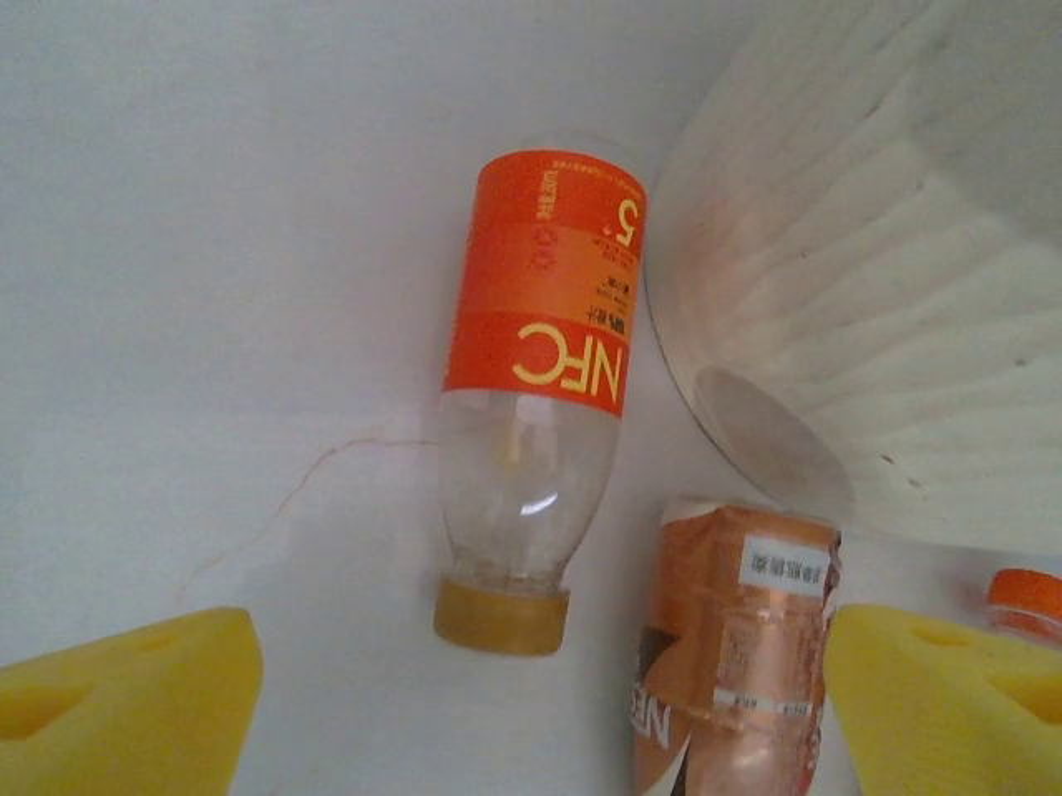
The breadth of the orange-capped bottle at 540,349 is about 54 mm.
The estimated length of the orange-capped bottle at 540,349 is 147 mm.
